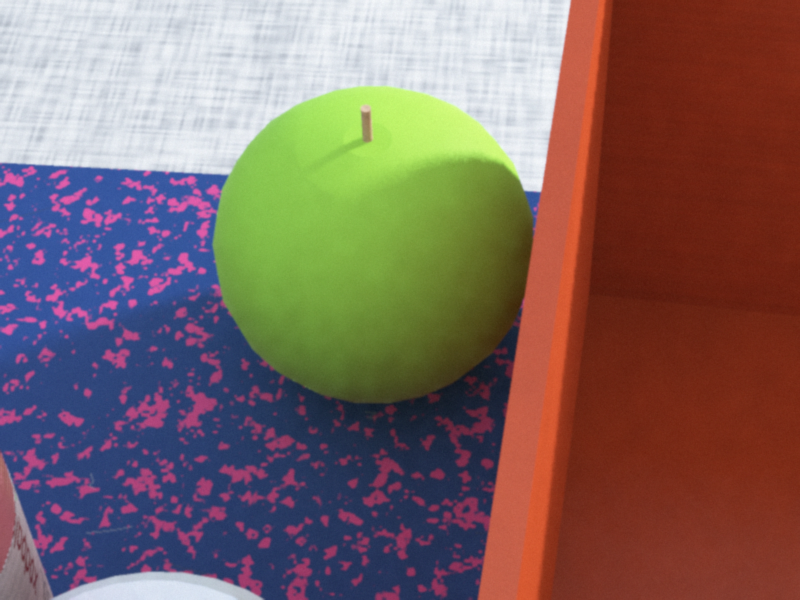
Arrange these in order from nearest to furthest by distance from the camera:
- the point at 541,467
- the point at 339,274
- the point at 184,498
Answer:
the point at 541,467
the point at 339,274
the point at 184,498

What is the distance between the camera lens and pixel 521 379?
254 mm

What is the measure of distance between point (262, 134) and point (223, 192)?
18 mm

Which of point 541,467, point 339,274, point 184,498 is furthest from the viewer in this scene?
point 184,498

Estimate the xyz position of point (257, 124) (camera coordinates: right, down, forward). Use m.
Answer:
(-0.119, -0.146, 1.463)

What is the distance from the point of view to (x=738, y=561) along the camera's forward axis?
0.426 meters

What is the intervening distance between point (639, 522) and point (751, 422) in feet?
0.142

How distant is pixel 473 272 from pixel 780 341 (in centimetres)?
10.0

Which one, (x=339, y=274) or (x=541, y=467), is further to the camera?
(x=339, y=274)

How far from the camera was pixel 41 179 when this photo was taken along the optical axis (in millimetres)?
521

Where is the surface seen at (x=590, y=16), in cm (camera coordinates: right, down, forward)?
(3.3, -4.9, 30.5)

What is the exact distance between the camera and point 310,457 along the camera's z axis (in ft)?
1.487

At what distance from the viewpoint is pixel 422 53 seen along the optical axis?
4.963ft

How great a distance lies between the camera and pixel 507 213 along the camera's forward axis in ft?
1.399

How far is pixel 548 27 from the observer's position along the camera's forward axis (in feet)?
5.017

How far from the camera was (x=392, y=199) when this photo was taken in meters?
0.411

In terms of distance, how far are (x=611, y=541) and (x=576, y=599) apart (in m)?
0.019

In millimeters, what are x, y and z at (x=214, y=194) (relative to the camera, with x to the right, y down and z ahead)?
(-54, -31, 515)

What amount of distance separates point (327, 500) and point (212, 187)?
0.116 meters

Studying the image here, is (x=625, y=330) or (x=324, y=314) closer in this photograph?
(x=324, y=314)

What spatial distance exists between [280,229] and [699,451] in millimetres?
123

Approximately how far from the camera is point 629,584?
0.423 m

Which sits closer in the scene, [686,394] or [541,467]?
[541,467]
